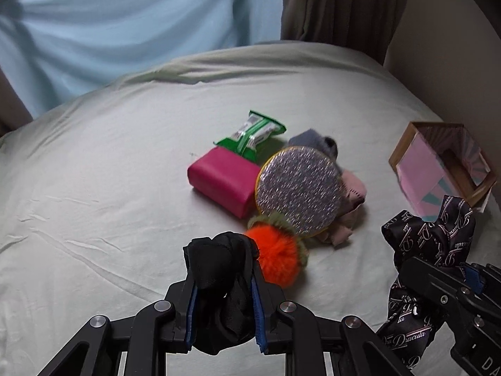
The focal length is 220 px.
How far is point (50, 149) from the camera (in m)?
0.407
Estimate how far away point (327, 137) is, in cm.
24.5
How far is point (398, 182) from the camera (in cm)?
29.5
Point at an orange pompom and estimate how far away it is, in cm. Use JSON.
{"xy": [279, 257], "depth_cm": 20.3}
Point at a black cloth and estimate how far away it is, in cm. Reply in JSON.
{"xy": [220, 263], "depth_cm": 9.8}
